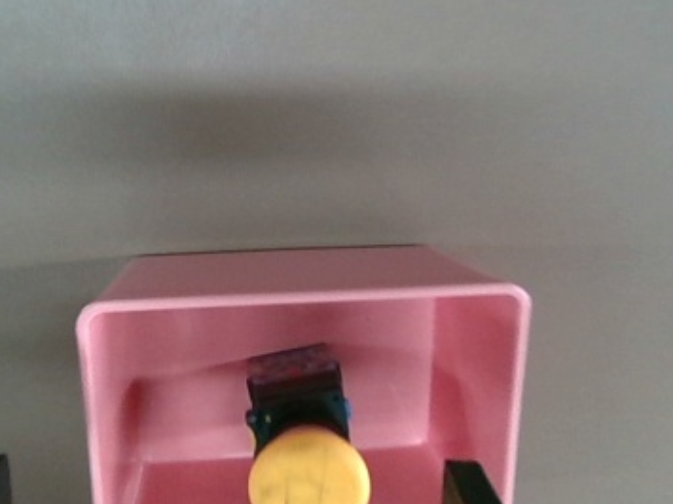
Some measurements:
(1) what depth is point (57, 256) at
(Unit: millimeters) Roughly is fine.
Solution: 280 mm.
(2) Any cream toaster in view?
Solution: No.
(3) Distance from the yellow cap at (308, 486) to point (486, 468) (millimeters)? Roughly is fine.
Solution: 76 mm.
